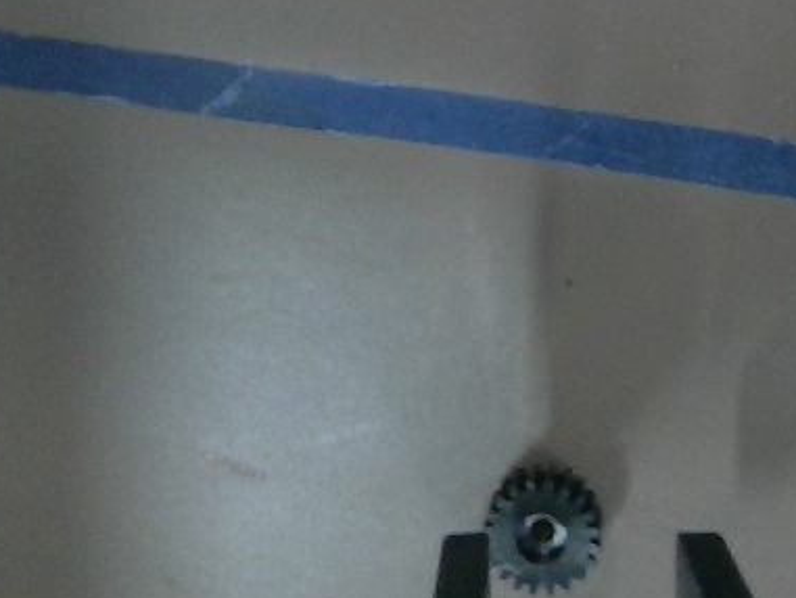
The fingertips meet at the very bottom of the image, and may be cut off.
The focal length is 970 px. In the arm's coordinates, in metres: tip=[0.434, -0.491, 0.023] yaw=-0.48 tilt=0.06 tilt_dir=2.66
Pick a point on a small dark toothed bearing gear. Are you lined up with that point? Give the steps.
Small dark toothed bearing gear: at (544, 519)
Spot straight below the gripper: (580, 530)
Offset right in the picture ≈ -0.007 m
Offset up in the picture ≈ 0.002 m
Picture right, in the arm's axes = (cos(yaw), sin(yaw)) = (cos(-0.48), sin(-0.48)) = (0.887, -0.462)
Picture up, in the arm's axes = (-sin(yaw), cos(yaw)) = (0.462, 0.887)
Move = offset right * picture right + offset up * picture up = -0.007 * (0.887, -0.462) + 0.002 * (0.462, 0.887) = (-0.005, 0.005) m
Goal = tip + move = (0.434, -0.491) + (-0.005, 0.005) = (0.429, -0.486) m
Distance to move = sqrt((-0.005)^2 + 0.005^2) = 0.007 m
Lined up (within 0.02 m)? 0.007 < 0.02, so yes
